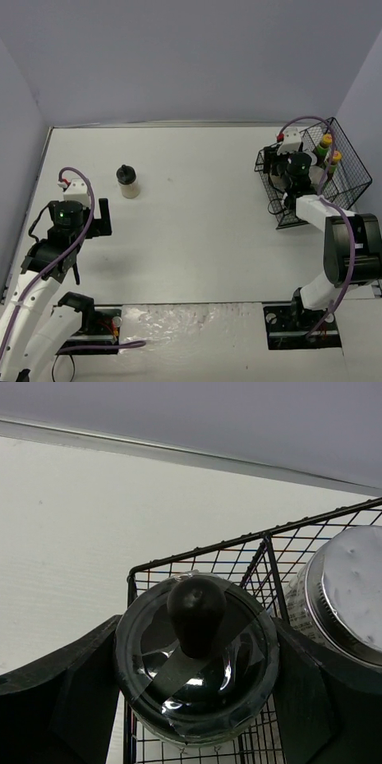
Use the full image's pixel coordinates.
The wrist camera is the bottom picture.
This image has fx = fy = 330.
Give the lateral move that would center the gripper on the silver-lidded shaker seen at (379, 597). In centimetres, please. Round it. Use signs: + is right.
+7

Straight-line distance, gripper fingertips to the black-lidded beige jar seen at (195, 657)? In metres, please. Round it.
0.04

